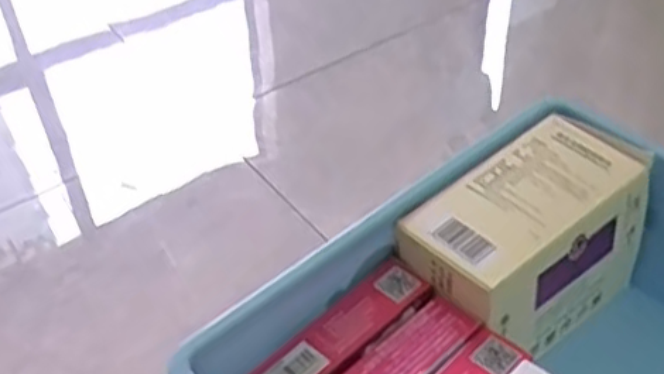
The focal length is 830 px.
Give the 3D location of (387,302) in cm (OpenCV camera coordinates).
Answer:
(3.0, 6.3, 45.0)

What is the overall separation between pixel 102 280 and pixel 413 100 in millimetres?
564

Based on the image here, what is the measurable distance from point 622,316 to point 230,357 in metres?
0.26

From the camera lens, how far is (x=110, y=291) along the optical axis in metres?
1.04

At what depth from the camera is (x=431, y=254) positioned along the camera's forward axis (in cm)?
44.4

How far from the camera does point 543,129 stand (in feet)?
1.67

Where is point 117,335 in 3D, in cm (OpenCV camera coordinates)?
(-23.9, 16.6, 93.3)

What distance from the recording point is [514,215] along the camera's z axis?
458mm

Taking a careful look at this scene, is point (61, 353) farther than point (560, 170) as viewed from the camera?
Yes

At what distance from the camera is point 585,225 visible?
457 mm

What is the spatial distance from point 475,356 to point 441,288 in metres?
0.04

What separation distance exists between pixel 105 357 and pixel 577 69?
870mm

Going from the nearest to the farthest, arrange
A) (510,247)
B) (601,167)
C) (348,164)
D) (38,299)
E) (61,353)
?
(510,247) < (601,167) < (61,353) < (38,299) < (348,164)

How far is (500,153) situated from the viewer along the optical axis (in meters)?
0.49

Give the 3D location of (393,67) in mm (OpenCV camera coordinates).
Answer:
(100, -195, 1346)

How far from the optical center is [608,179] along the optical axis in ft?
1.55

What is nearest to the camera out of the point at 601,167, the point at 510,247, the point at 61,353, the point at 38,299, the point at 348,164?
the point at 510,247

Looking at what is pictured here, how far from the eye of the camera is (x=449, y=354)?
42.1 centimetres

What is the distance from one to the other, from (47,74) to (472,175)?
2476 millimetres

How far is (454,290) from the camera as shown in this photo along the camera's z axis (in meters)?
0.45

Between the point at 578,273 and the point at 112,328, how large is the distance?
616 mm

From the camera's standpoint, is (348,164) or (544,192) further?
(348,164)

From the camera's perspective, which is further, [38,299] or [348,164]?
[348,164]
